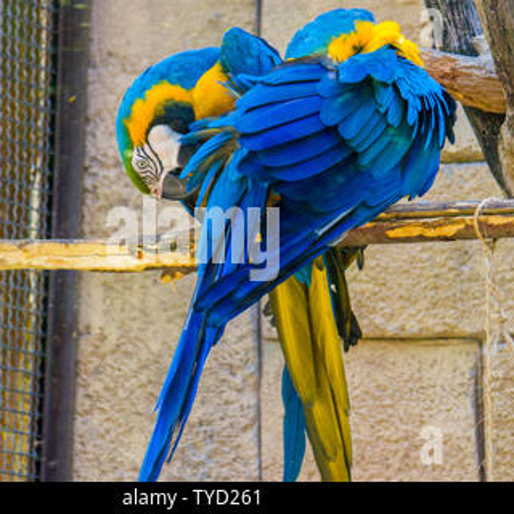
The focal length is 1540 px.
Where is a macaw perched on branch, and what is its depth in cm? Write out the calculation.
Position in the image: (317, 190)
Endpoints: (153, 479), (336, 10)
Size in the image = √((336 − 153)² + (479 − 10)²) = 503 px
Physical size ≈ 69.0 cm
Depth = focal length × physical size ÷ size in the image = 1540 × 69.0 ÷ 503 = 211.3 cm
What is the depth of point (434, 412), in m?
2.709
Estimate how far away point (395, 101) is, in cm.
213.0
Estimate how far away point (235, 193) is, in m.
2.057
